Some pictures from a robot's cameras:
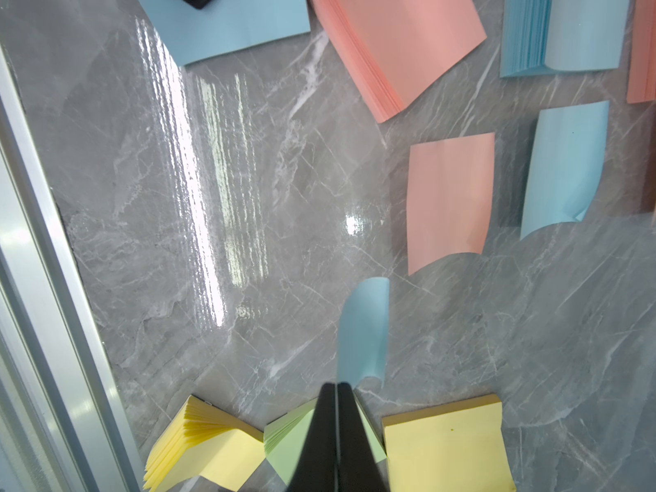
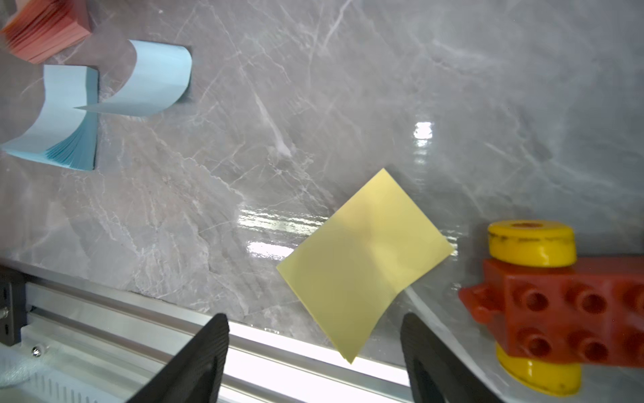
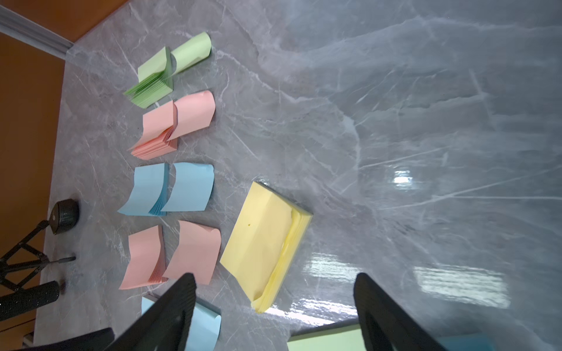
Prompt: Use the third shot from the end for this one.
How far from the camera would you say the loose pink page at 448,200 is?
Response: 18.6 centimetres

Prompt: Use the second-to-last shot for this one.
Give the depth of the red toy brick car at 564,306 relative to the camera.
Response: 8.4 centimetres

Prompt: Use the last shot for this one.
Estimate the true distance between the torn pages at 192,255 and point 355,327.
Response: 20.4 centimetres

